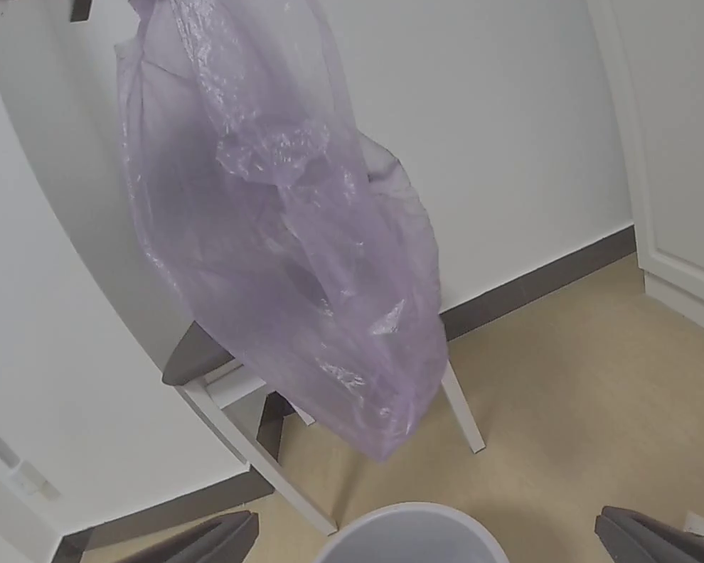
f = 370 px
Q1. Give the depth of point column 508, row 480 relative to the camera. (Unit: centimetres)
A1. 53.9

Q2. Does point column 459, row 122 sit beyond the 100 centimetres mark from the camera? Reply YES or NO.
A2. NO.

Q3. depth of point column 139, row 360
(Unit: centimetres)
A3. 67.4

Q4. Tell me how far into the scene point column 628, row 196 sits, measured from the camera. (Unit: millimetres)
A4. 894

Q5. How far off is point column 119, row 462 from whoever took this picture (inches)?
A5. 29.6

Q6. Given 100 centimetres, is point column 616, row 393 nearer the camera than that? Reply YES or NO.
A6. YES.

